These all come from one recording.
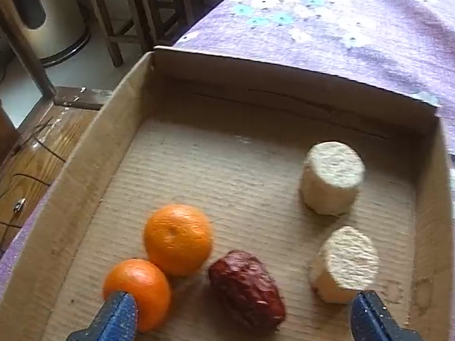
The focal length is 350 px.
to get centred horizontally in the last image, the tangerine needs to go right.
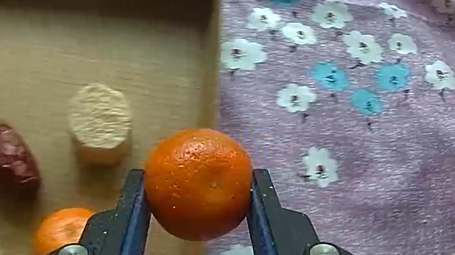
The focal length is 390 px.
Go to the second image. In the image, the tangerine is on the left.
